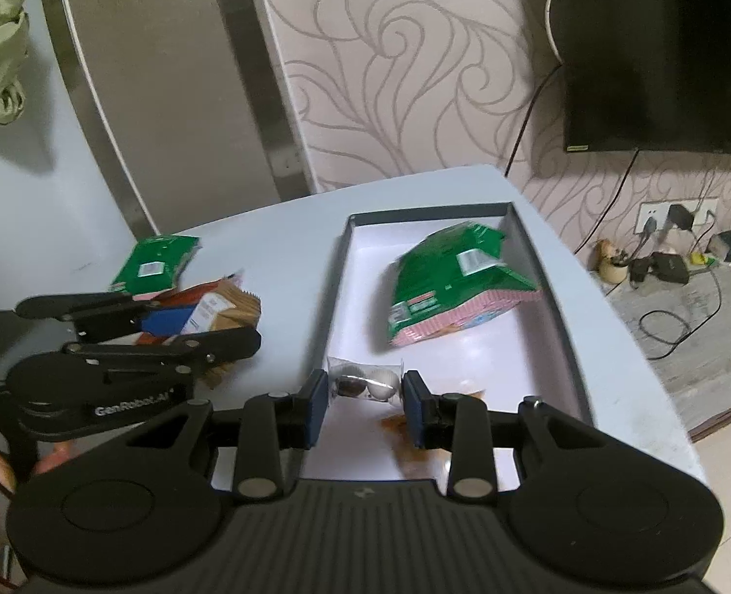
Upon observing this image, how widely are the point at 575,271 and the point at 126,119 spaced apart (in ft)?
2.278

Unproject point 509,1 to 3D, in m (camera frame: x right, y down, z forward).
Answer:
(0.236, -0.482, 0.413)

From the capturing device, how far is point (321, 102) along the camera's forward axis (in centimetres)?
54.3

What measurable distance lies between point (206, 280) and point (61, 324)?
0.903 ft

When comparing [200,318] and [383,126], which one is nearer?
[200,318]

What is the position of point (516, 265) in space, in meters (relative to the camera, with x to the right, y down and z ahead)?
(0.137, -0.028, 0.310)

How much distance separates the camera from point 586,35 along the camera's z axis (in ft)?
1.229

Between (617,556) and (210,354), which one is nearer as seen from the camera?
(617,556)

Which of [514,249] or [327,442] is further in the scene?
[514,249]

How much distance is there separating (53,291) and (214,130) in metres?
0.486

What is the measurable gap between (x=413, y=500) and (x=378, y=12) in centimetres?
61.4

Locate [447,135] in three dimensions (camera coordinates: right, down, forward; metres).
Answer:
(0.143, -0.283, 0.585)

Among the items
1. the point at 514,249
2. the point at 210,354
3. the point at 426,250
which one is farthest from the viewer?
the point at 514,249

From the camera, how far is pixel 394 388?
5.67 inches

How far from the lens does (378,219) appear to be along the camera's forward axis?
366mm

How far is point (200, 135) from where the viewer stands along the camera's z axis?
1.690 ft

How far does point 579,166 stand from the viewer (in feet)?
2.001

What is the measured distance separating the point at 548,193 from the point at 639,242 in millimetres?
339

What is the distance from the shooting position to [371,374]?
5.78 inches

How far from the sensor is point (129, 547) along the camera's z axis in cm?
3.5

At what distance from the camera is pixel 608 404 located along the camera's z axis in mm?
204

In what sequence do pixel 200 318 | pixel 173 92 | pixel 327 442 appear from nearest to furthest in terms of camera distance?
1. pixel 200 318
2. pixel 327 442
3. pixel 173 92

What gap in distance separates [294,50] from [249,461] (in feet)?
1.966
